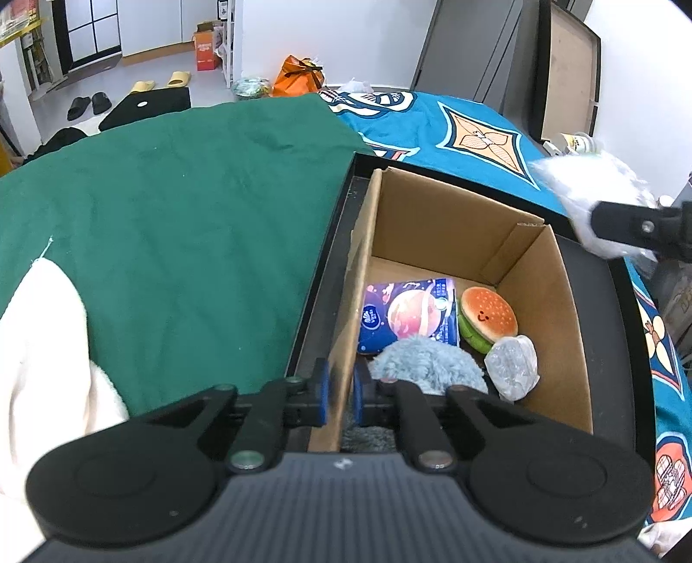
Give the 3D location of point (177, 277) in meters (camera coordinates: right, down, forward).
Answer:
(-0.149, -0.010, 0.265)

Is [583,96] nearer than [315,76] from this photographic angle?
Yes

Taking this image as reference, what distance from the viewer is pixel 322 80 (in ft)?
3.728

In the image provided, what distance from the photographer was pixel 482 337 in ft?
0.741

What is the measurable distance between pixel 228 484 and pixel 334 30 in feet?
5.183

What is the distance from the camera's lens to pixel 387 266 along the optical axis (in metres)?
0.288

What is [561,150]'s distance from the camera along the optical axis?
60.8cm

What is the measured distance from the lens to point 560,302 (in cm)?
19.4

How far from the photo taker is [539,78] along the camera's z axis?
552mm

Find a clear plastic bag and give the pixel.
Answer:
(513, 366)

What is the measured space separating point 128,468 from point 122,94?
210.7 centimetres

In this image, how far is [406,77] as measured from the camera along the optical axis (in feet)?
4.694

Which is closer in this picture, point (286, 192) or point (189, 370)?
point (189, 370)

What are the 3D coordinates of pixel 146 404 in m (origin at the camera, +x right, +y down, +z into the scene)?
(-0.146, 0.088, 0.199)

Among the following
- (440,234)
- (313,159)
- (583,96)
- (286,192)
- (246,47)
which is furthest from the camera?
(246,47)

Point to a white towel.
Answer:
(39,346)

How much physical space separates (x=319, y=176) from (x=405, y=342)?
25.9cm

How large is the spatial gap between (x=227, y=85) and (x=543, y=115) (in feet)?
4.792

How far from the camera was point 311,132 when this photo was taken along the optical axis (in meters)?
0.417

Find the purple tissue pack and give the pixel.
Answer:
(407,313)

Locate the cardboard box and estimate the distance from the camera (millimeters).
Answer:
(544, 312), 210 millimeters
